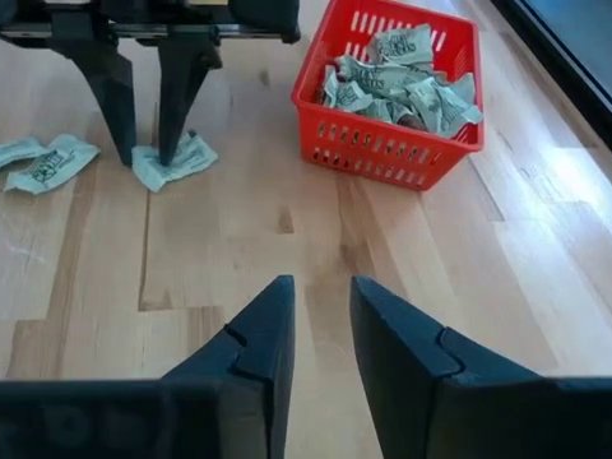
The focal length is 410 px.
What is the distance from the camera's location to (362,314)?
9.1 cm

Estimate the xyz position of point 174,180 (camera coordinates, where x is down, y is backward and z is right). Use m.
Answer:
(-0.031, -0.260, -0.084)

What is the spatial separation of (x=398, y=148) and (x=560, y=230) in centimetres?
13.1

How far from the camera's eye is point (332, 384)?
0.661 ft

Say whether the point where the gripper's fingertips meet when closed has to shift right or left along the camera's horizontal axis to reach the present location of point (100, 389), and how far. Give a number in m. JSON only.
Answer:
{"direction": "left", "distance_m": 0.024}

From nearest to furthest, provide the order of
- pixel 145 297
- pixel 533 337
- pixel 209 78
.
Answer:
pixel 145 297
pixel 533 337
pixel 209 78

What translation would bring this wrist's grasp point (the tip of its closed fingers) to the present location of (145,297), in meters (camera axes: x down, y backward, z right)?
(0.017, -0.103, -0.090)

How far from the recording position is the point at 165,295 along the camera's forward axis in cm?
21.6

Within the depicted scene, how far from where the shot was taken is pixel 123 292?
0.21 metres

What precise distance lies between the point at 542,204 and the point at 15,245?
0.33 meters

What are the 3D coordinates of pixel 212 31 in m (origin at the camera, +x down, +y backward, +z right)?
(-0.112, -0.231, -0.053)

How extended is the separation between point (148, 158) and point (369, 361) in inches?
8.38

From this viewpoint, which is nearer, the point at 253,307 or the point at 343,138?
the point at 253,307

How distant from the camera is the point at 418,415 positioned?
2.52 inches

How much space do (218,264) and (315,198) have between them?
78 mm

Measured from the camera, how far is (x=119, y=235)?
23.2 cm

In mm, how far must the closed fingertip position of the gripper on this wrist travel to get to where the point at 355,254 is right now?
140

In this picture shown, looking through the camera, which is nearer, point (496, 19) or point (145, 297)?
point (145, 297)

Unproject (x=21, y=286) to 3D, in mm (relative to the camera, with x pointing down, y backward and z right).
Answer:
(29, -206, -146)

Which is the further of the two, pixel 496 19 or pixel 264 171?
pixel 496 19

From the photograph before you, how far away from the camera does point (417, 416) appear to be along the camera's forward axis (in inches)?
2.54

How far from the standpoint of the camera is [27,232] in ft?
0.73

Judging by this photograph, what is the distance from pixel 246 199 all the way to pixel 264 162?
3.5 cm

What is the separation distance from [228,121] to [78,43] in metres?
0.11

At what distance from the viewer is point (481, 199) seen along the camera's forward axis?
0.29 metres

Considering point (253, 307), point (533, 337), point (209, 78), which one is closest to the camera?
point (253, 307)

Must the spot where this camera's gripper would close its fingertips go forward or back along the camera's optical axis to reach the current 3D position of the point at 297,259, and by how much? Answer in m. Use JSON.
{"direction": "forward", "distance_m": 0.131}
